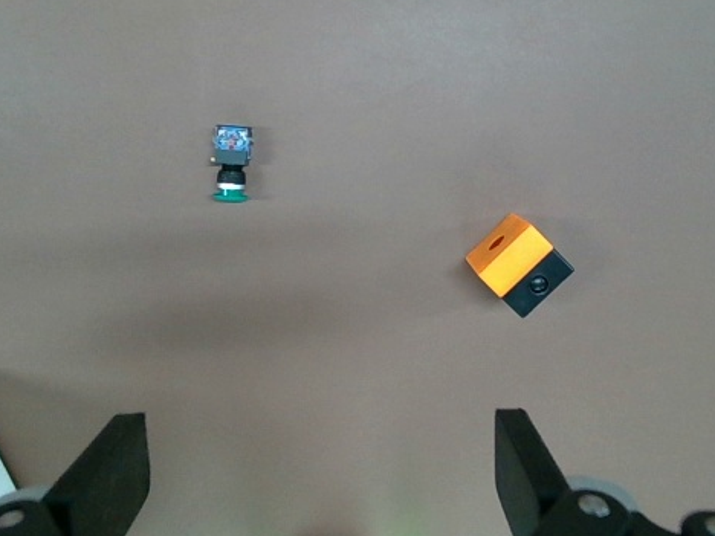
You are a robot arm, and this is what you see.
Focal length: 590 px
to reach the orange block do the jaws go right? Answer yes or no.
Yes.
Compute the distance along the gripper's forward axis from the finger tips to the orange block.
Roughly 16 inches ahead of the tips.
